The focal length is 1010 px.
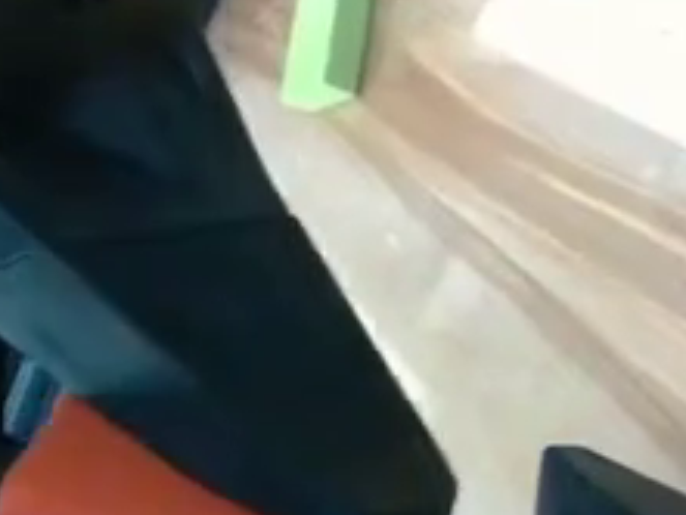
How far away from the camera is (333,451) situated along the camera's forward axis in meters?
0.07

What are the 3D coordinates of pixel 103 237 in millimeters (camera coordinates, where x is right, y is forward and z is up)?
(-21, 86, 2)

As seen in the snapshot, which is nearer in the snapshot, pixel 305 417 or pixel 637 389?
pixel 305 417

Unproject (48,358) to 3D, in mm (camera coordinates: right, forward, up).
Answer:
(-25, 81, -8)

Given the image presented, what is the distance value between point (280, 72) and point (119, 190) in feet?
1.04

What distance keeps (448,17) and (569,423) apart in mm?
139

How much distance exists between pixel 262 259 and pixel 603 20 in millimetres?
193

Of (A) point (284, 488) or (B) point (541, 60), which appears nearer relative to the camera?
(A) point (284, 488)

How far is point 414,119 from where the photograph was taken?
0.32 m

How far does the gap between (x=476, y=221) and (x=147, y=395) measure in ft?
0.69

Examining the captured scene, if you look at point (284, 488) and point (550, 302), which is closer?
point (284, 488)

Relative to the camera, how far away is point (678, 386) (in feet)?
0.70

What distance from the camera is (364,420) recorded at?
78 millimetres

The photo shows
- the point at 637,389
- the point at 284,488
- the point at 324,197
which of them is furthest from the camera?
the point at 324,197

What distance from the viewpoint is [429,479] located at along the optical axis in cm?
7.5

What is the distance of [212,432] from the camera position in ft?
0.25

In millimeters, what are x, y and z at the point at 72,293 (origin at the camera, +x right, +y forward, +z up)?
(-22, 81, -3)

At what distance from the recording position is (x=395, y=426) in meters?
0.08

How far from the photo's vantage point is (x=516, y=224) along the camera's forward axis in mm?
268

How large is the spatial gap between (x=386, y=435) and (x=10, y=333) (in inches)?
1.28

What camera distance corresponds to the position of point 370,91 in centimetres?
34.5

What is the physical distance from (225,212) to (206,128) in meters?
0.01

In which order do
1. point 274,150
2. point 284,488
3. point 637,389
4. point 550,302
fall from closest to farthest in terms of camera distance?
point 284,488 → point 637,389 → point 550,302 → point 274,150
